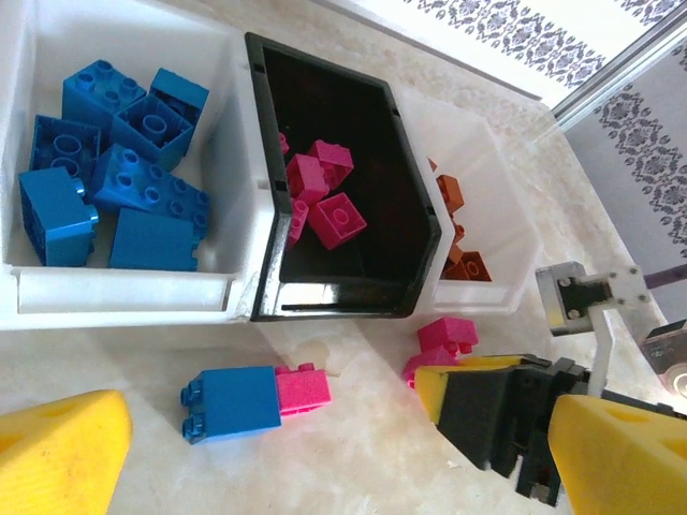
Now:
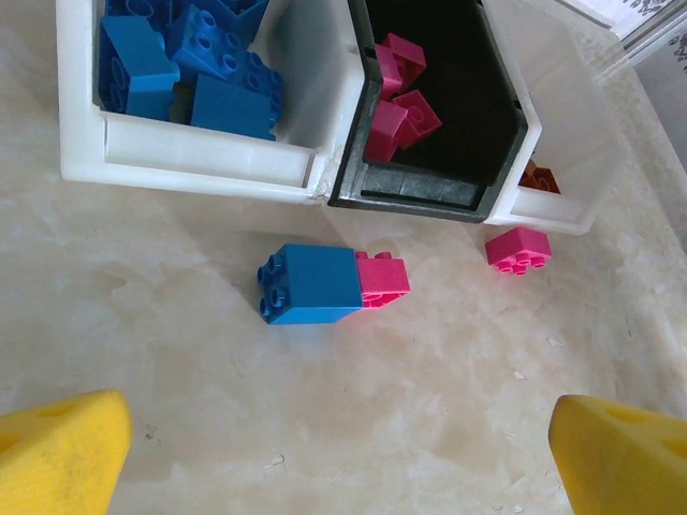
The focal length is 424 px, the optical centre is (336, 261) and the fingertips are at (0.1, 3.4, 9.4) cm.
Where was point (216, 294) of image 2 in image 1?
[138, 420]
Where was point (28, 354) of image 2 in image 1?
out of view
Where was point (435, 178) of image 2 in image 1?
[356, 284]
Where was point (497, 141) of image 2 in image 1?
[416, 241]
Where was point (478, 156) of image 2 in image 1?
[400, 255]
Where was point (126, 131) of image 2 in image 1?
[39, 283]
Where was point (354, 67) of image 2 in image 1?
[265, 202]
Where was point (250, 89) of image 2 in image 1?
[173, 216]
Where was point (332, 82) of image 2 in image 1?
[245, 213]
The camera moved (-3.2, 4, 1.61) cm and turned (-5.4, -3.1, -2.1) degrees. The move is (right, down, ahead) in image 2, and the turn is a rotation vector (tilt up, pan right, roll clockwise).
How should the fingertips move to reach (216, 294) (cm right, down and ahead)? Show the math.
Same point in image 1: (138, 420)
Lens distortion: small
Corrected for the turn = (138, 420) rotated by (5.4, 3.1, 2.1) degrees = (166, 366)
Shift in y = 366 - 294 = 72 px
Pixels from centre = 366 - 261 = 105 px
Depth = (focal length · move down - pixels from centre · move ahead) / shift = (424 · 4 - 105 · 1.61) / 72 = (1696 - 169.05) / 72 = 1526.95 / 72 = 21.2 cm
Right of the camera = (x - centre x) · depth / focal length = (216 - 336) · 21.2 / 424 = -6.0 cm
Down from the camera = (y - centre y) · depth / focal length = (294 - 261) · 21.2 / 424 = 1.7 cm
From the fingertips = (right, down, depth) - fingertips = (-6.0, 1.7, 21.2) - (0.1, 3.4, 9.4) = (-6.1, -1.7, 11.8) cm
Between the fingers? no
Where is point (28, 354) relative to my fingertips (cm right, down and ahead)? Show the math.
Same point in image 1: out of view, so can't triangulate
Depth ≈ 16.1 cm
Right of the camera ≈ -11.9 cm
Down from the camera ≈ 3.6 cm
From the fingertips = (right, down, depth) - fingertips = (-11.9, 3.6, 16.1) - (0.1, 3.4, 9.4) = (-12.0, 0.2, 6.7) cm
Between the fingers? no
